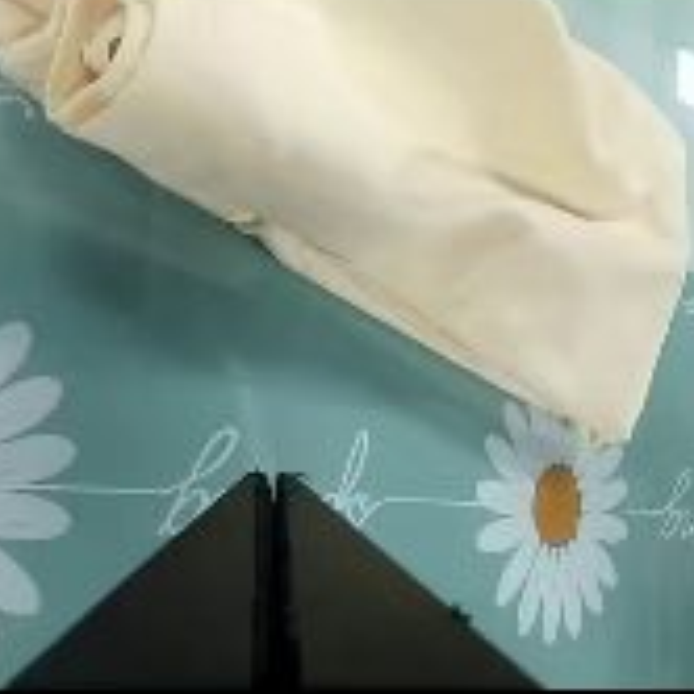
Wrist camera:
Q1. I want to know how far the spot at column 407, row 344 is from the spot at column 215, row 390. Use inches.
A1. 3.9 in

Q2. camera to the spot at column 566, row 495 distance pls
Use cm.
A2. 47.6 cm

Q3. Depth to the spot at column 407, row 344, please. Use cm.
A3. 41.0 cm

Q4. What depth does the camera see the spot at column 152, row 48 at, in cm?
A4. 26.3 cm

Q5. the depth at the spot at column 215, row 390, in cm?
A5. 34.1 cm

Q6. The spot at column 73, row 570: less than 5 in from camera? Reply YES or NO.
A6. NO

